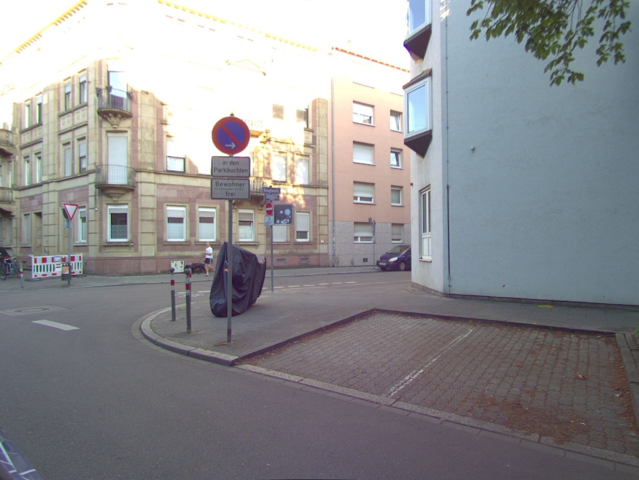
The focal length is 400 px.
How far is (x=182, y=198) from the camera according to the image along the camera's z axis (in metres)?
21.0

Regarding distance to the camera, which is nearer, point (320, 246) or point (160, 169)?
point (160, 169)

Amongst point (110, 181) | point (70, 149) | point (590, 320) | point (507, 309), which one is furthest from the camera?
point (70, 149)

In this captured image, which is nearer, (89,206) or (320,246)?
(89,206)

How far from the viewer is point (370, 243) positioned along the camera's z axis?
28382 millimetres

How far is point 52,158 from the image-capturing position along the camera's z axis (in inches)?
877

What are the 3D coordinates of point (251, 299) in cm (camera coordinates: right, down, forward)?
(-153, 130, 898)

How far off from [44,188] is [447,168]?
75.7 ft

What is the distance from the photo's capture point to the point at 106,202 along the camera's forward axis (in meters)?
19.5

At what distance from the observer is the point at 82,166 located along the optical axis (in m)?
21.2

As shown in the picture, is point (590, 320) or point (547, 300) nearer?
point (590, 320)

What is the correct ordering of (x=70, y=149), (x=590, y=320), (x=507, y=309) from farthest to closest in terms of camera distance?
(x=70, y=149) > (x=507, y=309) > (x=590, y=320)

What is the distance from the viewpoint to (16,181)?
2525 centimetres

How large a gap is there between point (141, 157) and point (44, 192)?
777cm

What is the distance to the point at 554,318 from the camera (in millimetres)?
7474

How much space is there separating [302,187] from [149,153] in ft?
30.2

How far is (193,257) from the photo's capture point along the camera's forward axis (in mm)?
21143

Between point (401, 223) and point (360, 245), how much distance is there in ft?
13.7

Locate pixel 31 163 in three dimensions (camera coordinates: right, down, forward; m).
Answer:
(-17.84, -4.58, 24.32)

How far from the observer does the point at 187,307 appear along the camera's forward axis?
381 inches

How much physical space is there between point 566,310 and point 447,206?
338 centimetres

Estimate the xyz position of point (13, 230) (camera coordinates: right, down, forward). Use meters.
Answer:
(-19.76, -0.61, 25.34)

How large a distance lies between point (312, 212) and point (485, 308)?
17.8m
